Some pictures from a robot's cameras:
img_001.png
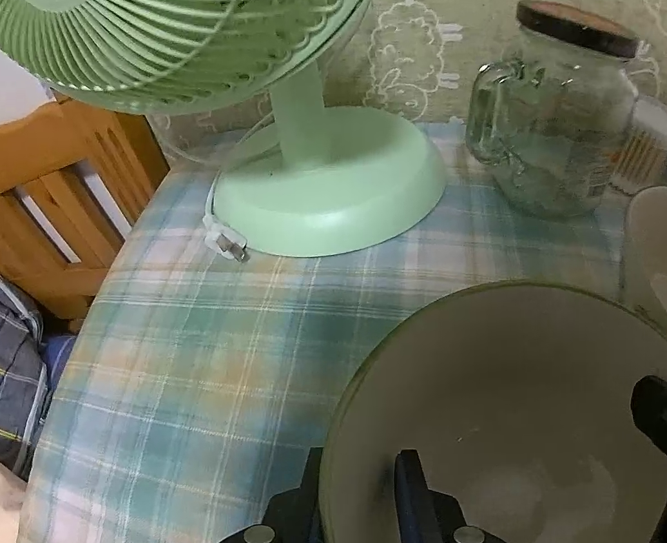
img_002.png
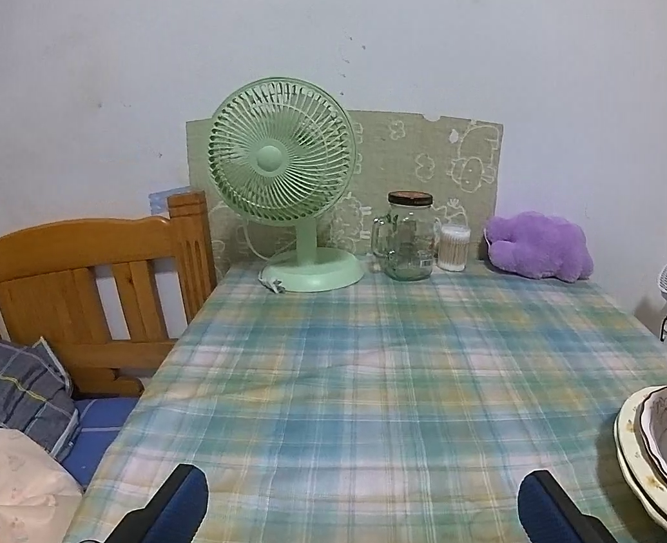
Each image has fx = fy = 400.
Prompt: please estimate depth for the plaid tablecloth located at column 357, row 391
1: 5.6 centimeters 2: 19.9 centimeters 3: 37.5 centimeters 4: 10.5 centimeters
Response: 3

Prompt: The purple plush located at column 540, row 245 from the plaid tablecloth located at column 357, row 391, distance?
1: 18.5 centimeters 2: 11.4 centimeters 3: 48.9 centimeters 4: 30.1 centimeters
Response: 3

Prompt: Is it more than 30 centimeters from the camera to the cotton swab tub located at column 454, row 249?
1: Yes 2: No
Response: 1

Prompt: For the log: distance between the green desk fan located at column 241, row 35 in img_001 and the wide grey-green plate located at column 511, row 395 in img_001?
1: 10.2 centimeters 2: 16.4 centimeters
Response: 2

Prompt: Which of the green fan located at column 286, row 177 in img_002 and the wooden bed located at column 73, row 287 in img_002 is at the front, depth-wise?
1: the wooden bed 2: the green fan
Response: 2

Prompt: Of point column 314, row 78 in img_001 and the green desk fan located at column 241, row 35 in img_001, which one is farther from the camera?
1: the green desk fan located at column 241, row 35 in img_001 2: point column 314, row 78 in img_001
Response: 2

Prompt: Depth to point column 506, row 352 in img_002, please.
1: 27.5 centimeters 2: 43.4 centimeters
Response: 2

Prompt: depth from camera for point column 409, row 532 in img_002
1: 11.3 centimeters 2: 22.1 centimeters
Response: 2

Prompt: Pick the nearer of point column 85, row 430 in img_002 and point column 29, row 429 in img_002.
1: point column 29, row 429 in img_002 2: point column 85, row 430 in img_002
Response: 1

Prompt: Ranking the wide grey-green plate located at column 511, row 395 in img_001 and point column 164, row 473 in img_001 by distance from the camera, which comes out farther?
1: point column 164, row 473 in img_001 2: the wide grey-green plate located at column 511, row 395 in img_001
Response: 1

